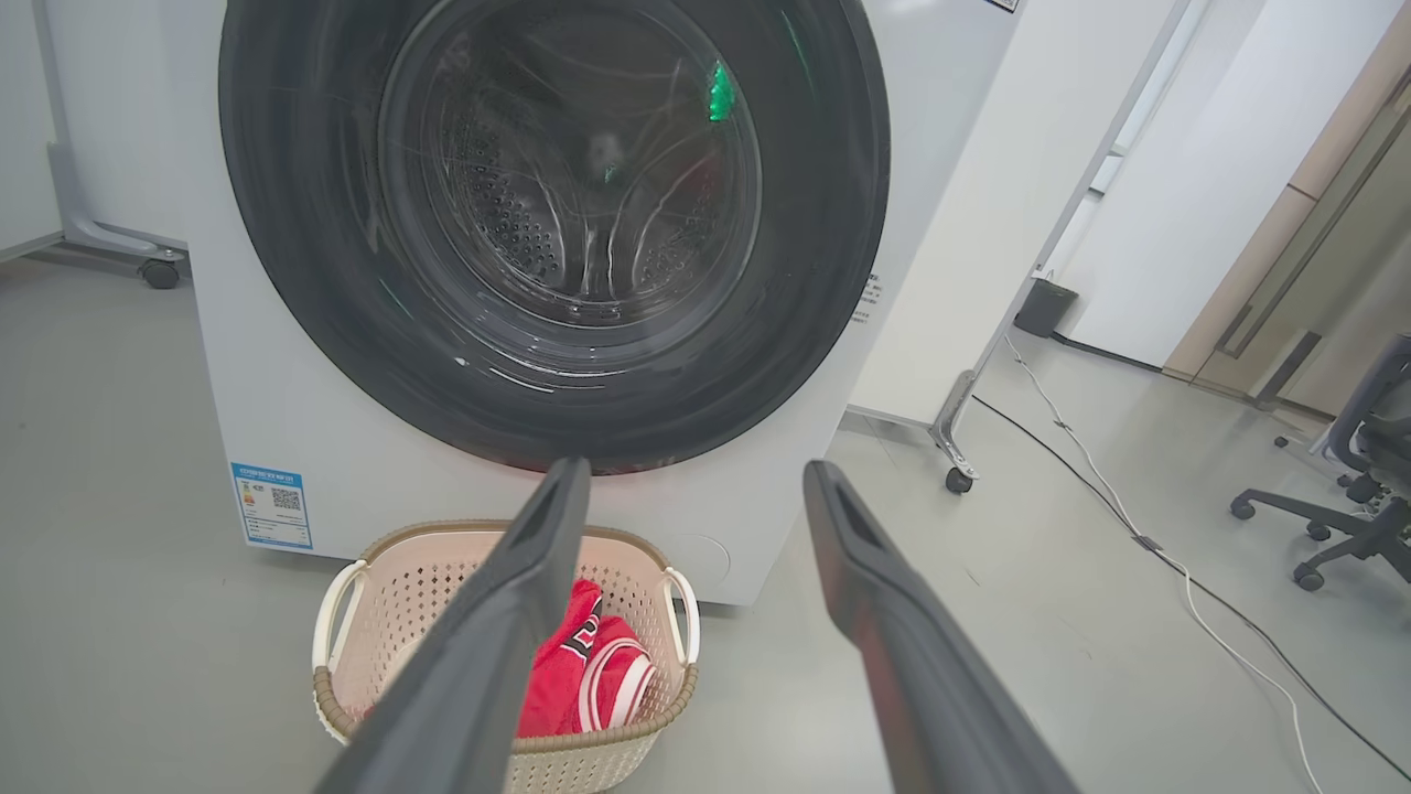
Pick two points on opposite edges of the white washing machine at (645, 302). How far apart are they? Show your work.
Physical size ≈ 58.7 cm
Endpoints: (198, 302), (891, 302)
Apparent size = 891 − 198 = 693 px
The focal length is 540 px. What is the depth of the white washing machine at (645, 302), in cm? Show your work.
Distance from the camera = focal length × physical size / apparent size = 540 × 58.7 / 693 = 45.7 cm
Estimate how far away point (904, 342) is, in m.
1.165
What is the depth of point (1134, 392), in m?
2.679
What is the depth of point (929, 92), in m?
0.399
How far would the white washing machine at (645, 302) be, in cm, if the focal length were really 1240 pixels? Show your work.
Distance from the camera = focal length × physical size / apparent size = 1240 × 58.7 / 693 = 105.0 cm
